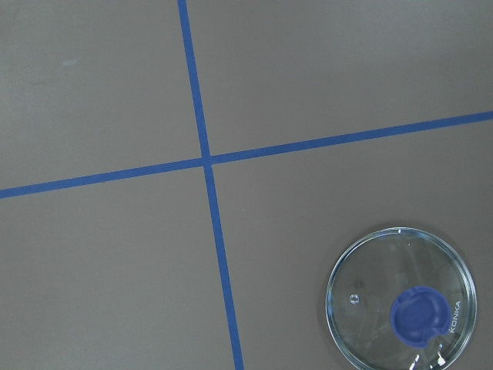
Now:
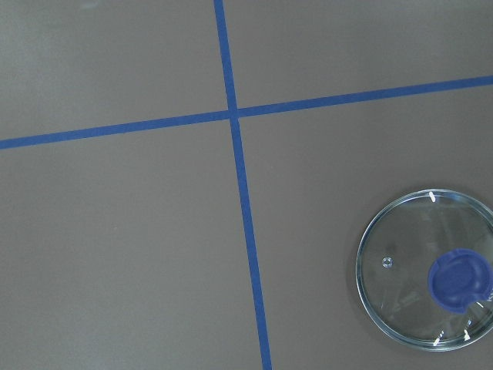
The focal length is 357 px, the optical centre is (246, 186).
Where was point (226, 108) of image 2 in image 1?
[199, 156]
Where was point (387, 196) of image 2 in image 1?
[353, 235]
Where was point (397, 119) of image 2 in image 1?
[359, 163]
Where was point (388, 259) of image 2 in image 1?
[355, 296]
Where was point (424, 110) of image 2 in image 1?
[385, 153]
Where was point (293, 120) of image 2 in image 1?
[263, 166]
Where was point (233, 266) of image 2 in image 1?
[209, 306]
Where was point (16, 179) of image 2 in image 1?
[1, 229]
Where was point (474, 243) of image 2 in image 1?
[437, 278]
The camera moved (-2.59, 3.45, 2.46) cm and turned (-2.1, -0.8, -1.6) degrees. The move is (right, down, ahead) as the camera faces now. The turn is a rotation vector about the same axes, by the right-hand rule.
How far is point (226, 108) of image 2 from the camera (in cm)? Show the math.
In image 1: (199, 156)
Lens distortion: small
With the camera's turn undone = (199, 156) rotated by (2.1, 0.8, 1.6) degrees = (205, 142)
Parallax in y = 142 − 108 = 34 px
Pixels from centre = 142 − 186 = -44 px
Depth = (focal length × move down − pixels from centre × move ahead) ÷ parallax = (357 × 3.45 − (-44) × 2.46) ÷ 34 = (1231.65 − (-108.24)) ÷ 34 = 1339.89 ÷ 34 = 39.4 cm
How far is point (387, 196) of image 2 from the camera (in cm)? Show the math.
In image 1: (353, 235)
Lens distortion: small
With the camera's turn undone = (353, 235) rotated by (2.1, 0.8, 1.6) degrees = (357, 225)
Parallax in x = 357 − 387 = -30 px
Pixels from centre = 357 − 246 = 111 px
Depth = (focal length × move right − pixels from centre × move ahead) ÷ parallax = (357 × (-2.59) − 111 × 2.46) ÷ (-30) = (-924.63 − 273.06) ÷ (-30) = -1197.69 ÷ (-30) = 39.9 cm
